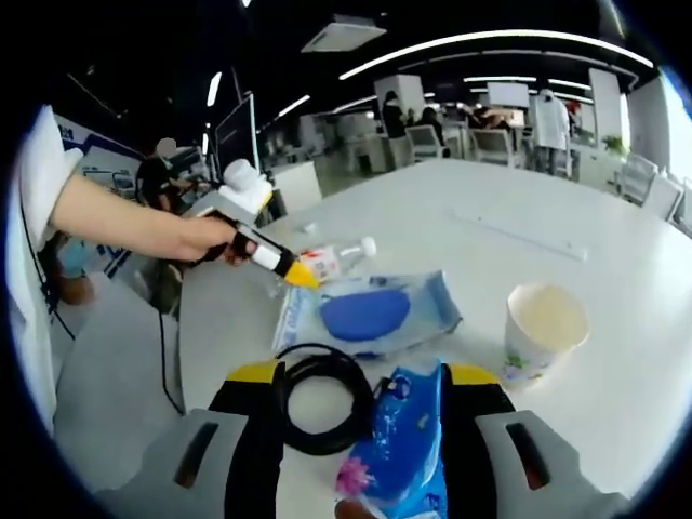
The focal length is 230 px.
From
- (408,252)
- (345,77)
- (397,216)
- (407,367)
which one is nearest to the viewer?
(407,367)

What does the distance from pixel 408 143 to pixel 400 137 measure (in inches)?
6.34

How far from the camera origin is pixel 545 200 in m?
0.442

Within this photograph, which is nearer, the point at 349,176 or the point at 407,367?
the point at 407,367

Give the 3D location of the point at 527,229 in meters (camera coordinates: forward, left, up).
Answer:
(0.352, -0.324, 0.066)

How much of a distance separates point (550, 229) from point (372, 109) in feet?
17.317

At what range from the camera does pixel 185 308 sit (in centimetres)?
37.0

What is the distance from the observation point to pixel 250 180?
24.7cm

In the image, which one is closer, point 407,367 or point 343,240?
point 407,367

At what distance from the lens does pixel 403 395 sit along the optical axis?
0.172 m

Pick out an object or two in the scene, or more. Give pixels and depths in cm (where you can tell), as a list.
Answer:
- wet-wipe pack (368,311): 26.6 cm
- black cable coil (321,397)
- blue tissue pack (406,443): 12.8 cm
- paper cup (542,331): 11.4 cm

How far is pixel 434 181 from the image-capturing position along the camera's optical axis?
69.4 cm

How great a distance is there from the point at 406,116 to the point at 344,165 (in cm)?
217.4

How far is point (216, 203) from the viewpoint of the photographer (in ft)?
0.787

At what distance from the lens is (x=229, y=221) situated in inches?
9.98

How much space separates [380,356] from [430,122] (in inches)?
125.95

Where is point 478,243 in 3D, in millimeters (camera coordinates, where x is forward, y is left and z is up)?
(351, -202, 34)

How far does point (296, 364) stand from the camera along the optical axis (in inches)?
8.85
